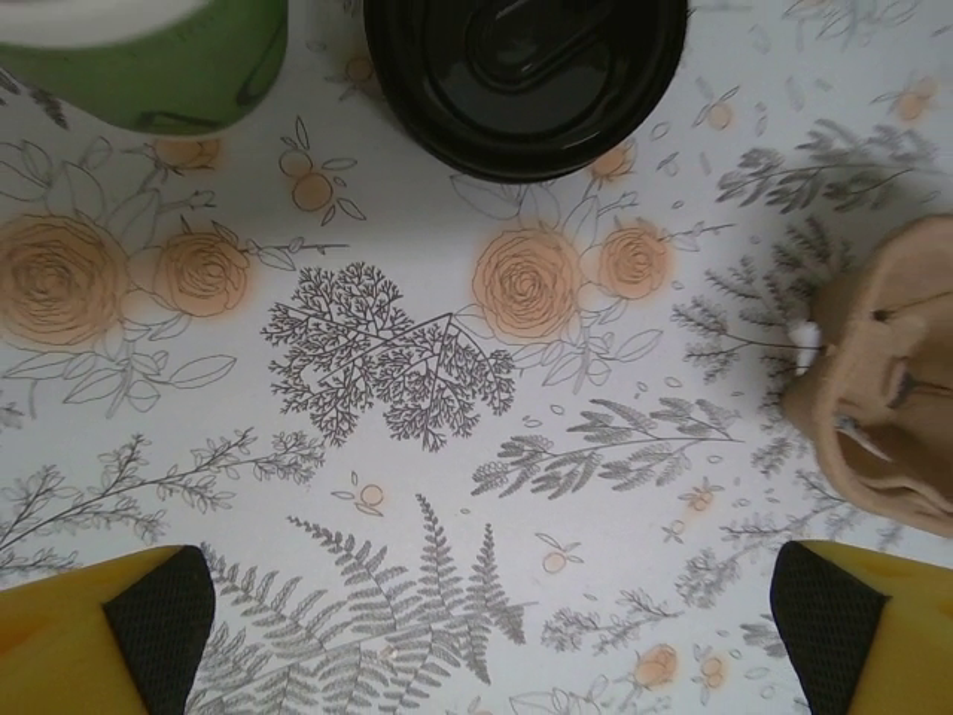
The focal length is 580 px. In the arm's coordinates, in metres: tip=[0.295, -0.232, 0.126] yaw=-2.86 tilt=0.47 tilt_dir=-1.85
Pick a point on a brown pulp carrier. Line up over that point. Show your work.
Brown pulp carrier: at (894, 388)
Going straight down, the gripper lands at: (405, 442)
Error right in the picture ≈ 0.206 m
Error up in the picture ≈ 0.009 m
Picture right, in the arm's axes = (cos(yaw), sin(yaw)) = (cos(-2.86), sin(-2.86)) = (-0.961, -0.278)
Picture up, in the arm's axes = (-sin(yaw), cos(yaw)) = (0.278, -0.961)
Move = error right × picture right + error up × picture up = 0.206 × (-0.961, -0.278) + 0.009 × (0.278, -0.961) = (-0.195, -0.066) m
Goal = tip + move = (0.295, -0.232) + (-0.195, -0.066) = (0.100, -0.298) m
Distance to move = √((-0.195)² + (-0.066)²) = 0.206 m
Lined up before the move (within 0.02 m)? 0.206 ≥ 0.02, so no
